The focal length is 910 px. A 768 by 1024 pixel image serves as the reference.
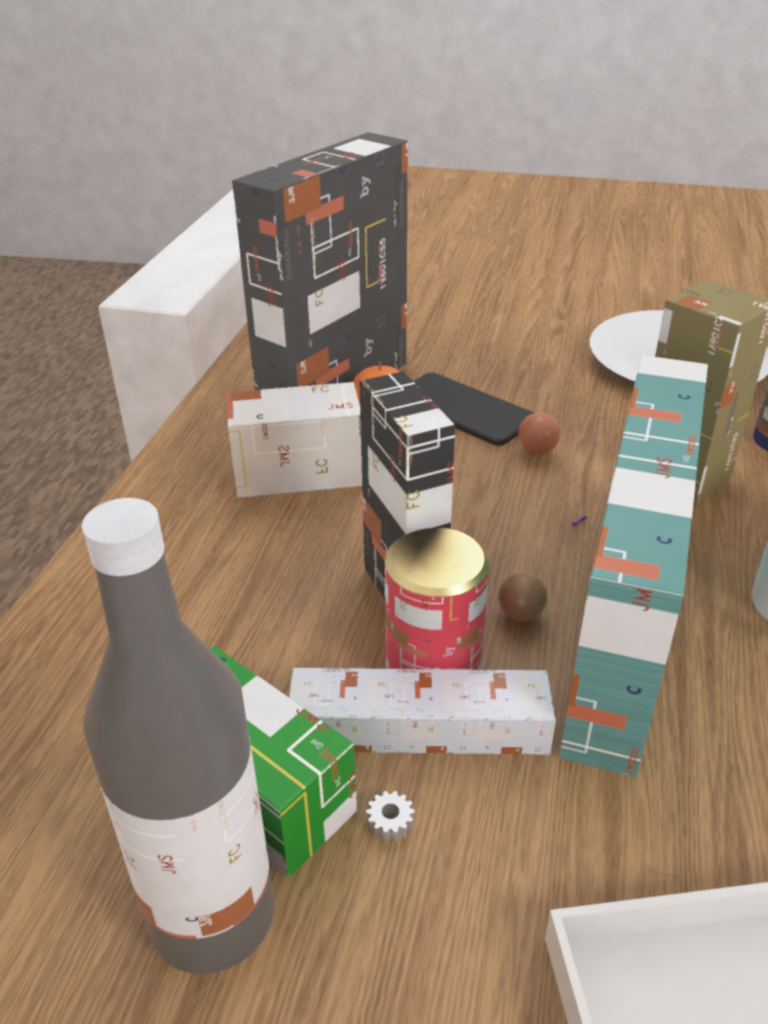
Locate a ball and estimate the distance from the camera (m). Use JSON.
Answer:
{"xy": [539, 433], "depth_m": 0.914}

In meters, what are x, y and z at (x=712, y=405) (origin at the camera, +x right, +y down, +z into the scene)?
(0.291, -0.094, 0.806)

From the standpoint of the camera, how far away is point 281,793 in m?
0.534

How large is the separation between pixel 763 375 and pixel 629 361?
151 mm

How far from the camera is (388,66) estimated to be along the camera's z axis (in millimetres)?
3138

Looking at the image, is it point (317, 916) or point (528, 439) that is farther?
point (528, 439)

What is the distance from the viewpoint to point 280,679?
70.1 cm

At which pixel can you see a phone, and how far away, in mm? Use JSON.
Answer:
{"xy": [474, 409], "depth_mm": 1000}

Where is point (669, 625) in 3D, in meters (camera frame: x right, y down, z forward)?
(0.169, 0.067, 0.538)

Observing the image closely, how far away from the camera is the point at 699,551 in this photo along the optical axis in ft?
2.682

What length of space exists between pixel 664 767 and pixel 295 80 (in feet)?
10.287

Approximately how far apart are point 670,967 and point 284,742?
0.258m

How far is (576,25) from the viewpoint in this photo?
297.0 centimetres

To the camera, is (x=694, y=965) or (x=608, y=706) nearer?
(x=694, y=965)

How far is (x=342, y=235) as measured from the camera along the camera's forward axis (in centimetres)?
91.7

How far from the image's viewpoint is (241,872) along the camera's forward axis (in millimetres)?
484

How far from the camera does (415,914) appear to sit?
1.804 ft

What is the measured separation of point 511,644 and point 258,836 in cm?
29.8

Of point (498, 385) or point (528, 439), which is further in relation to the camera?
point (498, 385)
